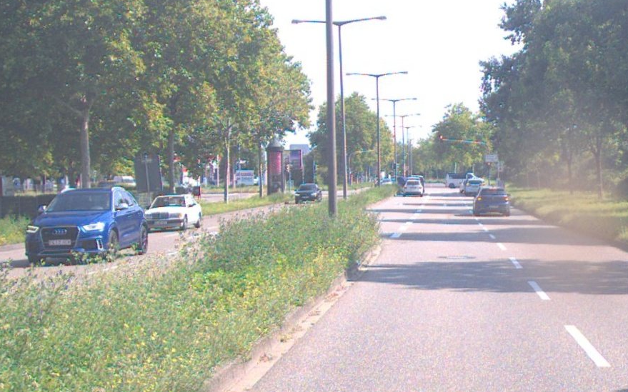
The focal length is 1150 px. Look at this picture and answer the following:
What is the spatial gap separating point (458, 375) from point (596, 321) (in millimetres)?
4083

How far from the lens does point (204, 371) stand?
302 inches

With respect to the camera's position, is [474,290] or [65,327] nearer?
[65,327]

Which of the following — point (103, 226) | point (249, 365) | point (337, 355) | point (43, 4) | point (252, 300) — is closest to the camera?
point (249, 365)

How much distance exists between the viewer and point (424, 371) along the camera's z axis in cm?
950

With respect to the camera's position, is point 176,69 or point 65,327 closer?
point 65,327

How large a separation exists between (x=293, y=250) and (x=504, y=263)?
742 cm

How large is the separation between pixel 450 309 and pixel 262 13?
163 ft

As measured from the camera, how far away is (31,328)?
291 inches

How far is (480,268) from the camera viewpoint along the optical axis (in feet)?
69.3

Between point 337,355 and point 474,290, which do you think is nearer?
point 337,355

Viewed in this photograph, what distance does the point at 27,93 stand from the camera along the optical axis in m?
44.6

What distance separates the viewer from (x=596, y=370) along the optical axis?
9422 millimetres

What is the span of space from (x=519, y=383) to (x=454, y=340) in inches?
94.2

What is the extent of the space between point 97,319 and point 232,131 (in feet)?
232

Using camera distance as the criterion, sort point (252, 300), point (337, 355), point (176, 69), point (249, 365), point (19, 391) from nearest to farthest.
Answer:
1. point (19, 391)
2. point (249, 365)
3. point (337, 355)
4. point (252, 300)
5. point (176, 69)

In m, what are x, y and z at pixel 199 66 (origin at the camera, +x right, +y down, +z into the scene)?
(-4.95, -5.40, 51.33)

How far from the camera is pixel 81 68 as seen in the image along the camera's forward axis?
1726 inches

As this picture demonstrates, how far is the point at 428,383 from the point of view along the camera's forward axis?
29.3 feet

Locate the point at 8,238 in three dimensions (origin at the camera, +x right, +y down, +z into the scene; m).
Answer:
(-8.80, 1.17, 34.72)

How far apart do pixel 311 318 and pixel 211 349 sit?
4983 mm

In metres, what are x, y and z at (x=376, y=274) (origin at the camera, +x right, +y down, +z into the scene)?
(1.06, 1.27, 19.45)

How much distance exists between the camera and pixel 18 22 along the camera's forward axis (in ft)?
163
